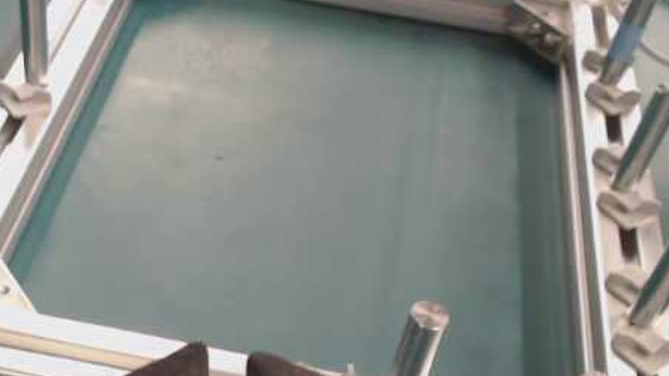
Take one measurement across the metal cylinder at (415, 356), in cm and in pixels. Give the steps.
True span ≈ 1.2 cm
Endpoints: (397, 350), (433, 362)
Span in the image = sqrt((433 - 397)^2 + (362 - 350)^2) = 38 px
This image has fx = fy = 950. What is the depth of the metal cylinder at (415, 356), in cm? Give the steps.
Distance = focal length * true span / span in the image = 950 * 1.2 / 38 = 30.0 cm
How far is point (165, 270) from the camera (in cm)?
41.5
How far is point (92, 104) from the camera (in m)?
0.49
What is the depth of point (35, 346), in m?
0.35
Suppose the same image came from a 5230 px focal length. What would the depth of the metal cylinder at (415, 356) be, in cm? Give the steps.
Distance = focal length * true span / span in the image = 5230 * 1.2 / 38 = 165.2 cm
